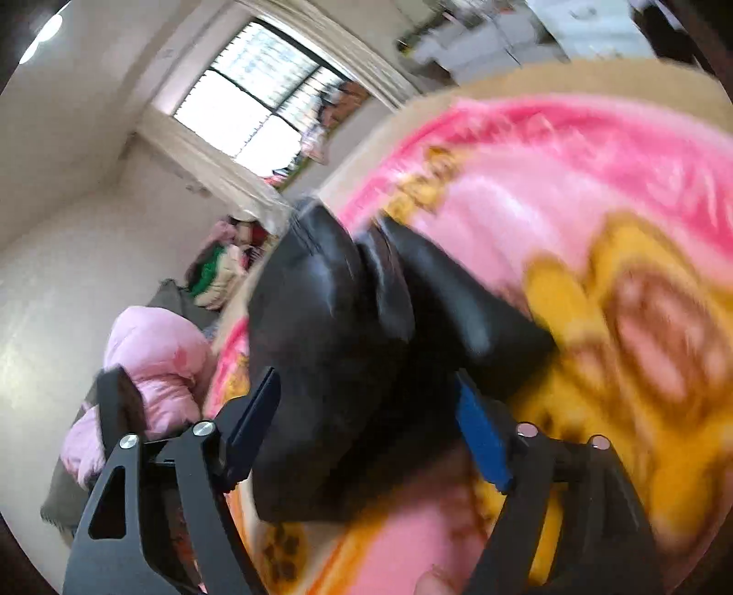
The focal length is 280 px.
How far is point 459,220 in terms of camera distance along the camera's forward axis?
273 mm

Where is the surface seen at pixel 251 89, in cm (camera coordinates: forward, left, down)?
(253.1, 139.6, -260.2)

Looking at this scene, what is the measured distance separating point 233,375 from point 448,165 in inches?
26.56

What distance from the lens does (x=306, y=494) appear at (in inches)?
5.27

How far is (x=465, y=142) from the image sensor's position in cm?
36.0

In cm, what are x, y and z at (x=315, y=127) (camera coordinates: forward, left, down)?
(247.3, 50.1, -178.6)

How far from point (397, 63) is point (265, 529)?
3.15m

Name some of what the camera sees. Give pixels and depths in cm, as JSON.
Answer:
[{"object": "pink jacket", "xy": [151, 362], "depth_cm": 74.6}]

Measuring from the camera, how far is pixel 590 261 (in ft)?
0.42

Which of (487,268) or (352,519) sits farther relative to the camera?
(487,268)

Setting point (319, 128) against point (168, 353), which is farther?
point (319, 128)

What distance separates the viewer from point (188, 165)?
2195 mm

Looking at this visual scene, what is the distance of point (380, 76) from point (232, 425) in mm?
2880

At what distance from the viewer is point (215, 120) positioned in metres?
2.65

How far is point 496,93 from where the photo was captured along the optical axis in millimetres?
410

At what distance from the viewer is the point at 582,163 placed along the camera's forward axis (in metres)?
0.17

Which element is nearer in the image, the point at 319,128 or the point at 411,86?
the point at 411,86

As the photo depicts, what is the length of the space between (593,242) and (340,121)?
2858 millimetres
